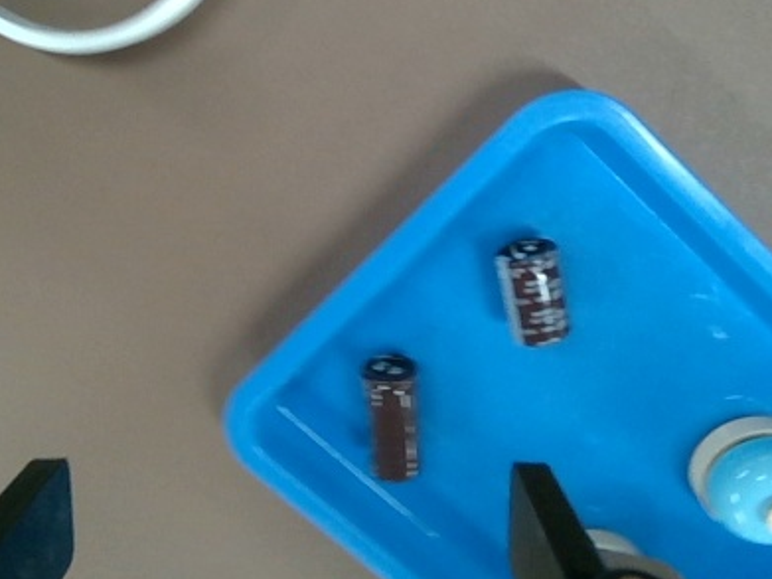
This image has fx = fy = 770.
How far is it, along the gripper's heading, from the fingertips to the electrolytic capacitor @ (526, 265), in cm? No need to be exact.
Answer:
20 centimeters ahead.
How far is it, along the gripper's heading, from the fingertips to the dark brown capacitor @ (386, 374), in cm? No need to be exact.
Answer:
22 centimeters ahead.
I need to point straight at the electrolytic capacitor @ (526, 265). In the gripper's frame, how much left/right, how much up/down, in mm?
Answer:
Move 98 millimeters right and 22 millimeters up.
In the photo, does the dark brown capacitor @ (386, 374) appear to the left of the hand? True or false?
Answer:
False
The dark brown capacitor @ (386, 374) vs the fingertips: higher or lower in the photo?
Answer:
In the photo, the dark brown capacitor @ (386, 374) appears higher than the fingertips.
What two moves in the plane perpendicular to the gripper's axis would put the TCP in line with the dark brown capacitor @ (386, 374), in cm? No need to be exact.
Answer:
You'd move 3 centimeters right and 4 centimeters down.
